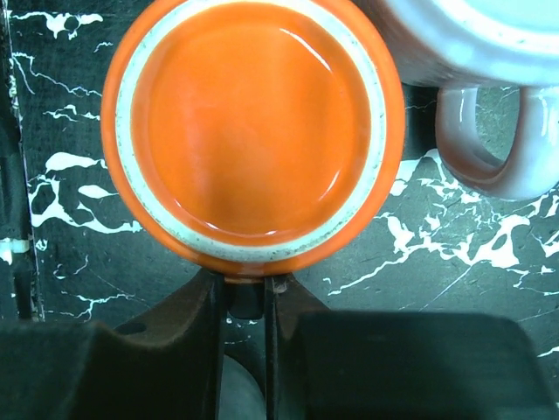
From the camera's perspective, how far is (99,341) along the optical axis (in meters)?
0.036

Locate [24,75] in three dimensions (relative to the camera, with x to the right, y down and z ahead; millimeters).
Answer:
(-122, -64, 175)

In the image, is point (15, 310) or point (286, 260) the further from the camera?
point (15, 310)

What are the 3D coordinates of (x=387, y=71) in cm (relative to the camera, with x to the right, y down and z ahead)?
(2.8, -3.6, 10.0)

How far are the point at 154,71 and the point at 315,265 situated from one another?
0.417 ft

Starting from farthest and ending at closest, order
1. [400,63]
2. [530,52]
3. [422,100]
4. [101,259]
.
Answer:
[101,259] > [422,100] > [400,63] > [530,52]

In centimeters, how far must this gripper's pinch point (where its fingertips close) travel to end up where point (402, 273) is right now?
9.0

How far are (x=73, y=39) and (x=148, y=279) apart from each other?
12.1 cm

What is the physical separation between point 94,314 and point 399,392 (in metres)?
0.210

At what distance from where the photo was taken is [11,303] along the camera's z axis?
0.205 m

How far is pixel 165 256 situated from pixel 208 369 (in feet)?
0.398

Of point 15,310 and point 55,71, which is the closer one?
point 55,71

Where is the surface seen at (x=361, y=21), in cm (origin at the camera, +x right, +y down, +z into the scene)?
(2.1, -4.8, 9.8)

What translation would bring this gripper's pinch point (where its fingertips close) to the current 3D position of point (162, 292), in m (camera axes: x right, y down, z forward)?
(-0.049, 0.025, 0.051)

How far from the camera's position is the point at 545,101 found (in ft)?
0.337

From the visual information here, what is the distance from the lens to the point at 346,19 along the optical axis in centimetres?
9.7

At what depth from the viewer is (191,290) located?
9.9cm

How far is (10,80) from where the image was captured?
177mm

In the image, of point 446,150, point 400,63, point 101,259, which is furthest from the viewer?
point 101,259

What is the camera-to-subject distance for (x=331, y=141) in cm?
10.5

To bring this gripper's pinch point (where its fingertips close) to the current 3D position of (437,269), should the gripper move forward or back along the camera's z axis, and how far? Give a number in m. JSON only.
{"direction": "forward", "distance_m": 0.046}

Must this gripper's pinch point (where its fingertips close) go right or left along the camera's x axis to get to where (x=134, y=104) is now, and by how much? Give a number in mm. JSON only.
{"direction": "left", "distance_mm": 25}

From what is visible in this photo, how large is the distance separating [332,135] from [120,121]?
5.7 centimetres

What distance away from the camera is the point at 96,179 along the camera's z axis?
0.610 ft

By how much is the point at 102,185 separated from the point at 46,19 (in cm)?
7.9

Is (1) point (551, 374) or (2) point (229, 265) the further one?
(1) point (551, 374)

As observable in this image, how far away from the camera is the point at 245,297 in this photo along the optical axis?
12.1cm
